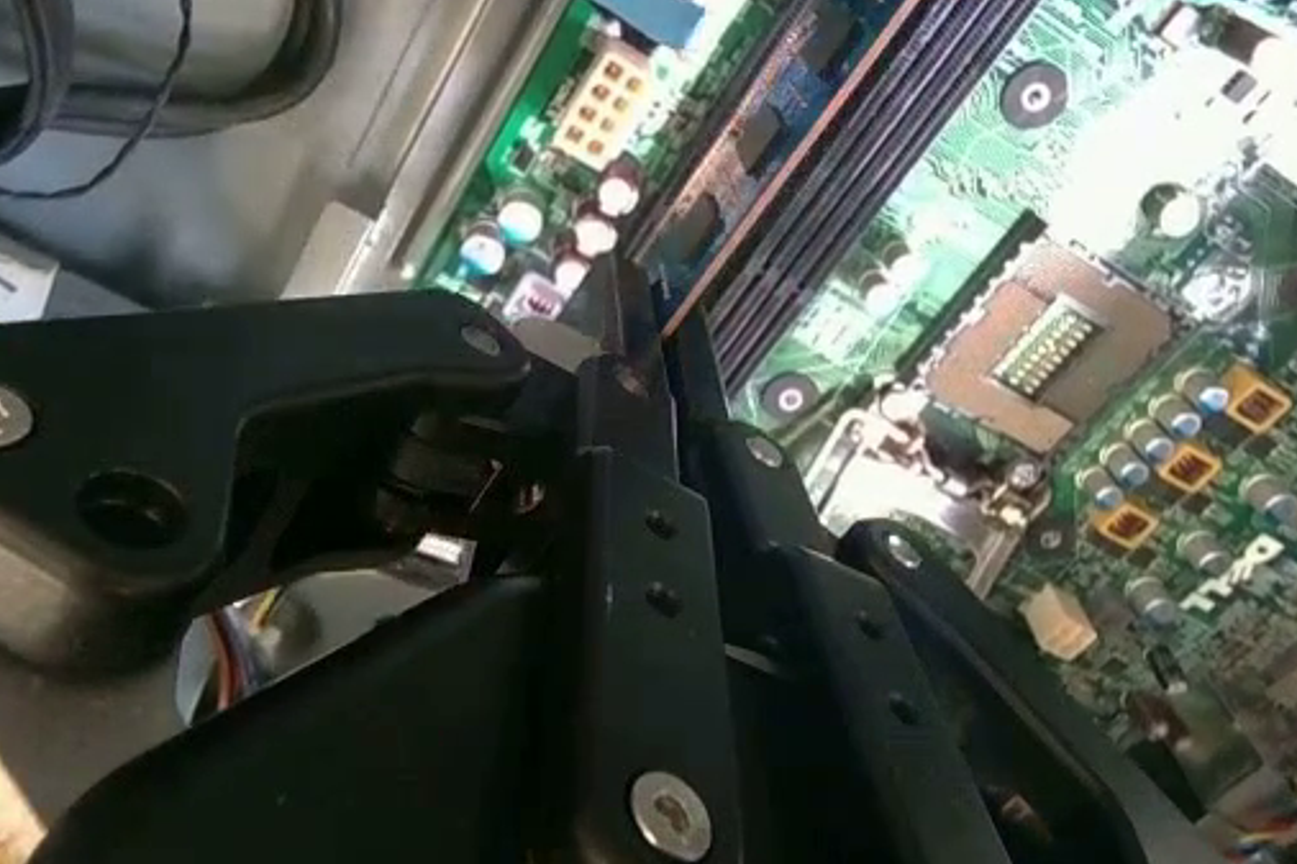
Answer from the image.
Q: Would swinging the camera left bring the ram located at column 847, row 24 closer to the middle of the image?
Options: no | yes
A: no
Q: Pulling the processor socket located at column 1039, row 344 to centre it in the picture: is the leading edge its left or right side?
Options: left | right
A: left
